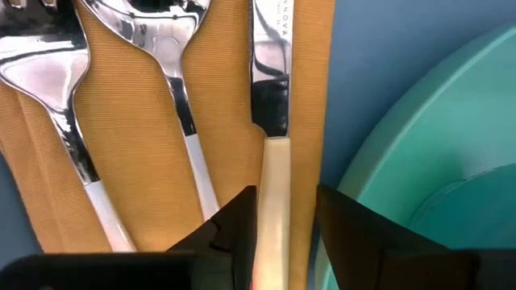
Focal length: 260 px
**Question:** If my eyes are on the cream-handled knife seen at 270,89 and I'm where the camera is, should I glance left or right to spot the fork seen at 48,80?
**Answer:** left

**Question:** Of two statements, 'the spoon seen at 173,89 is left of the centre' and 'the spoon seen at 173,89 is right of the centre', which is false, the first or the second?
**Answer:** the second

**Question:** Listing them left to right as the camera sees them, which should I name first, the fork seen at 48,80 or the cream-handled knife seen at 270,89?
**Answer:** the fork

